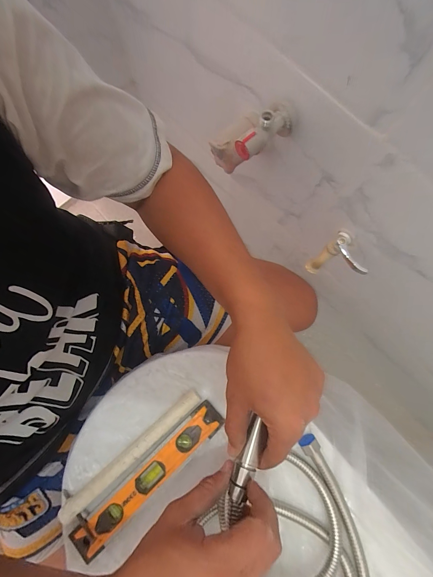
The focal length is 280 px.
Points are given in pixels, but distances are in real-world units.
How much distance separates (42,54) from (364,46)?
0.29 metres

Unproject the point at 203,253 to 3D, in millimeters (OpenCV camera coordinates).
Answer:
(-14, -37, 296)

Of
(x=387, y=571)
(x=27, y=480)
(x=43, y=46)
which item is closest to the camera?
(x=43, y=46)

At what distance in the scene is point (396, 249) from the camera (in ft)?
1.26

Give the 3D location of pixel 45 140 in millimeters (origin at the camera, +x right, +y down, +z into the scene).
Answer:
(-137, -119, 223)

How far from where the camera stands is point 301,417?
22.7 cm

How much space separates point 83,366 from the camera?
0.35m

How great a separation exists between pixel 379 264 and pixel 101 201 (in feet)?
2.59

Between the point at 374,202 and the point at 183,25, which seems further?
the point at 183,25

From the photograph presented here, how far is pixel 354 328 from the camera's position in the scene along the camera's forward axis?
0.66m

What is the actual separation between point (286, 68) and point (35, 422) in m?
0.52

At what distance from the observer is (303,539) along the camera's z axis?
334 millimetres

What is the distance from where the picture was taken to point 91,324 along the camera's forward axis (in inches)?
13.88

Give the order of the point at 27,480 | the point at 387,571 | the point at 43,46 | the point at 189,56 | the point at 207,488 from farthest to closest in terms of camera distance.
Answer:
the point at 189,56 > the point at 27,480 > the point at 387,571 > the point at 207,488 > the point at 43,46

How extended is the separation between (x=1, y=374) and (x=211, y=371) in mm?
238

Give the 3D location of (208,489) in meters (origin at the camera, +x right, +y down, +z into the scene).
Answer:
(-0.007, 0.190, 0.263)

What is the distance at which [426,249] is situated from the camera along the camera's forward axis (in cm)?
35.0

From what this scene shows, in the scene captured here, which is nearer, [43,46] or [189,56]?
[43,46]

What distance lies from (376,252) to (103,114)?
1.319 ft

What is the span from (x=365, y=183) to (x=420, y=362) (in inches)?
15.59

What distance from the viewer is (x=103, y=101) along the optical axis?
9.63 inches

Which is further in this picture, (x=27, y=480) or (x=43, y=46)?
(x=27, y=480)

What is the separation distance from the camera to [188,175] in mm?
324
